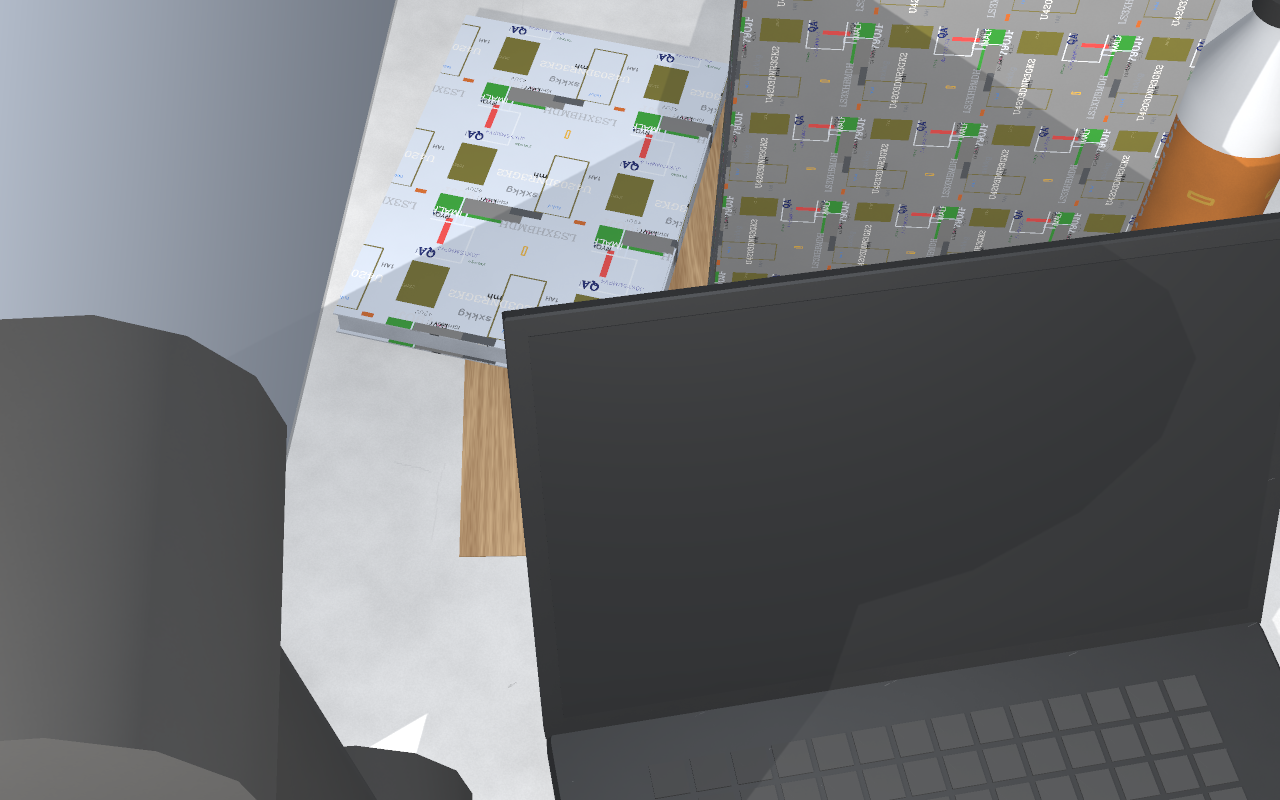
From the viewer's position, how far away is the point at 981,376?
28.71 inches

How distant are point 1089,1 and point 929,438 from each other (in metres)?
0.193

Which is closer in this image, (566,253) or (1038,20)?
(1038,20)

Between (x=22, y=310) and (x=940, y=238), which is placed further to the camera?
(x=22, y=310)

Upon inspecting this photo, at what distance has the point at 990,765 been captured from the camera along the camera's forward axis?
77.9 centimetres

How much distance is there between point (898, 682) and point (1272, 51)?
0.353 m

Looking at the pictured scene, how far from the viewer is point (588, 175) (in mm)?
982

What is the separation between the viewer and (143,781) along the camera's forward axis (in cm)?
33.6

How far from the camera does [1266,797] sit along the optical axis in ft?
2.544

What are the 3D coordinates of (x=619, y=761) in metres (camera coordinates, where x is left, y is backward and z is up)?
(0.009, -0.776, -0.164)

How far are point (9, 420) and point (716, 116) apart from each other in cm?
70.3

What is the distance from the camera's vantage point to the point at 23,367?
36.6cm

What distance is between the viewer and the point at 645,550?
0.741 meters

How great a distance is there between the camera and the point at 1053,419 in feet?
2.451

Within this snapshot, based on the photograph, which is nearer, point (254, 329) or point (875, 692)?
point (875, 692)

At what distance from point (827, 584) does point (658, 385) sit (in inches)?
5.31

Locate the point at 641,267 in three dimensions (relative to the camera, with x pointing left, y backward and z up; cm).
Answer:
(-0.1, -94.3, 7.3)
